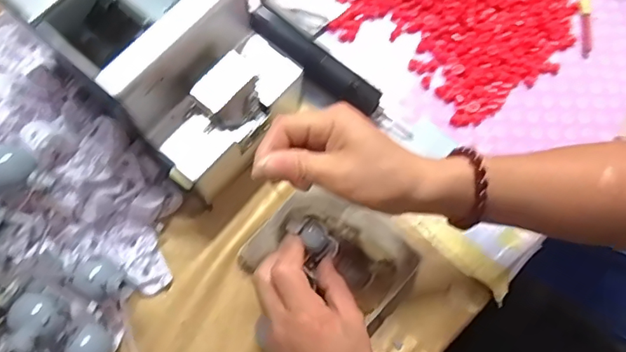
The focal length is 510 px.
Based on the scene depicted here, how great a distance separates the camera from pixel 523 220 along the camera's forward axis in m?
0.361

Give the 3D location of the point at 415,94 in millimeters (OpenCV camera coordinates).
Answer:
(98, -78, 497)

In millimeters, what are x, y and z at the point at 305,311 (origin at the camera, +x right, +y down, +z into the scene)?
(-5, 87, 324)

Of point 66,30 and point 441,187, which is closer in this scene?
point 441,187

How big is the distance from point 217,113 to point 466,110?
0.243 m

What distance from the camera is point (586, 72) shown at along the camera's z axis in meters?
0.518

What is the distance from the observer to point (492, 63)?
1.642ft

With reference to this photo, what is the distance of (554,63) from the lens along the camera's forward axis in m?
0.516

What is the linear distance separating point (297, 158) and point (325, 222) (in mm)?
115

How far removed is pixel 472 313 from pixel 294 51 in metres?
0.275

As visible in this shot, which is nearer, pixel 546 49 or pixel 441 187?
pixel 441 187

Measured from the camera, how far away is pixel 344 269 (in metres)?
0.422

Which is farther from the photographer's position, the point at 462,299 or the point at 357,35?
the point at 357,35

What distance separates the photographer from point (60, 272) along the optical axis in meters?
0.379

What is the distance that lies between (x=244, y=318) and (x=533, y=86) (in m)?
0.351

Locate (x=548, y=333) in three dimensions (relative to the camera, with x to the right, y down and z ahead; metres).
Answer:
(0.238, 0.161, 0.530)

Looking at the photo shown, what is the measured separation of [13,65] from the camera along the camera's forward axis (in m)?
0.447

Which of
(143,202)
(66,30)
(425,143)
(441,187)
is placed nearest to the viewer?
(441,187)

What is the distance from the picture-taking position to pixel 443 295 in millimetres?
437

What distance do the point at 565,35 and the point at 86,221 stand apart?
48.7cm

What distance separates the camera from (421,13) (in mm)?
523

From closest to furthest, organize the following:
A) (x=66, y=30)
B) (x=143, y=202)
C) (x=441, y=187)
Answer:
(x=441, y=187)
(x=66, y=30)
(x=143, y=202)

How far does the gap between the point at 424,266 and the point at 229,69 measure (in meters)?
0.233
